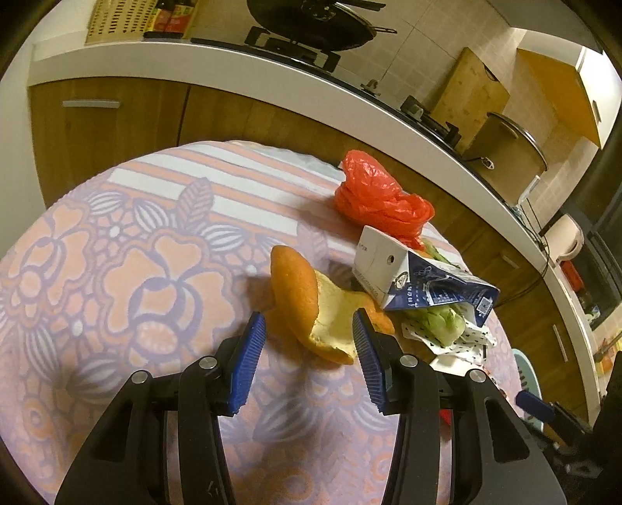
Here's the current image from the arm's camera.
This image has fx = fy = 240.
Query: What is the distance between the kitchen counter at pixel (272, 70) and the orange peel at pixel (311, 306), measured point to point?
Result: about 25.7 centimetres
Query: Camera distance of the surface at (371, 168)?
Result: about 17.4 centimetres
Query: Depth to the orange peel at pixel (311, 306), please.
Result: about 11.0 centimetres
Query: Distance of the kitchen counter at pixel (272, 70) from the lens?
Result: about 20.5 centimetres
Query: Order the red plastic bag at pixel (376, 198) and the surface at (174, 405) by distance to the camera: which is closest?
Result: the surface at (174, 405)
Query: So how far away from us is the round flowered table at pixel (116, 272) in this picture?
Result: about 10.4 centimetres
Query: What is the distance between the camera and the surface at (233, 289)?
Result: about 13.7 centimetres
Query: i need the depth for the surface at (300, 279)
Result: about 11.3 centimetres
